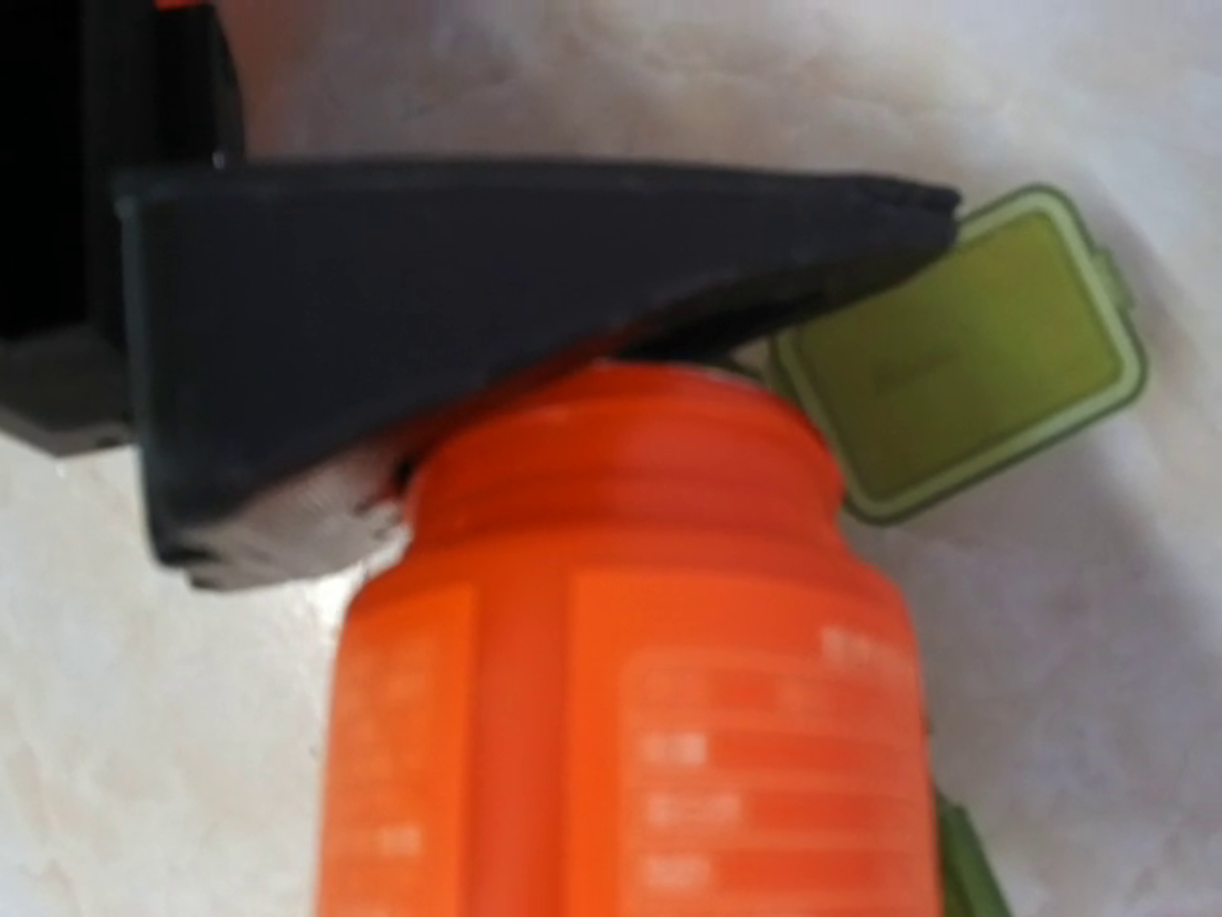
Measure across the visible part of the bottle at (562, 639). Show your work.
Real span ≈ 4.5 cm
Endpoints: (340, 639), (913, 639)
Span in the image = 913 - 340 = 573 px
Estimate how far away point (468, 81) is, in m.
0.137
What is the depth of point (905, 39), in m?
0.127
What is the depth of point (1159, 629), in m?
0.126
